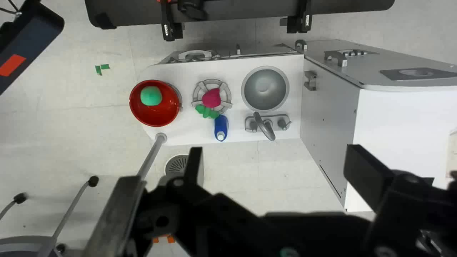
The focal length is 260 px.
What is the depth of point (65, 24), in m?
1.23
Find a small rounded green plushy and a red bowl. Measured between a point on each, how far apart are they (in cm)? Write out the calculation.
Small rounded green plushy: at (151, 95), depth ≈ 81.1 cm
Red bowl: at (156, 116), depth ≈ 87.9 cm
Offset across the image ≈ 6.3 cm
Depth offset = 87.9 − 81.1 = 6.8 cm
Total distance = √(offset across the image² + depth offset²) = √(6.3² + 6.8²) = 9.3 cm
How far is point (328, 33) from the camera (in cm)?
122.4
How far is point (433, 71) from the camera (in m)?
0.56
